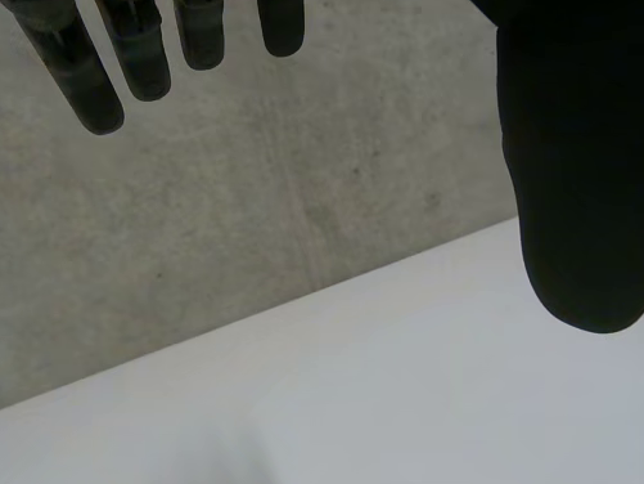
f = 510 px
**Measure the straight-line distance from the point at (453, 101) to the point at (237, 157). [inches]**
13.3 inches

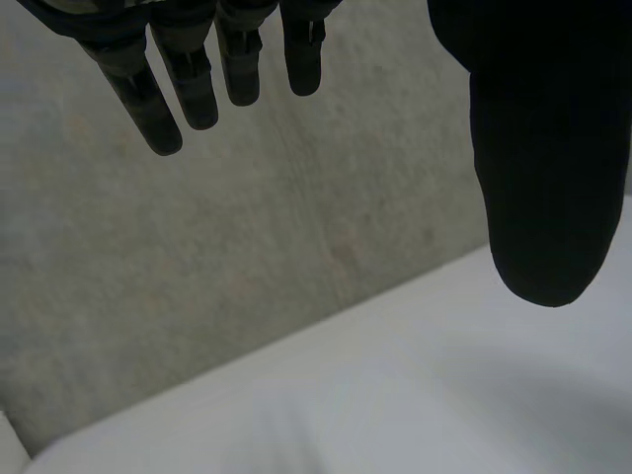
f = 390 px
**Measure the straight-line distance from the point at (333, 194) to the point at (288, 358). [inches]**
11.7 inches

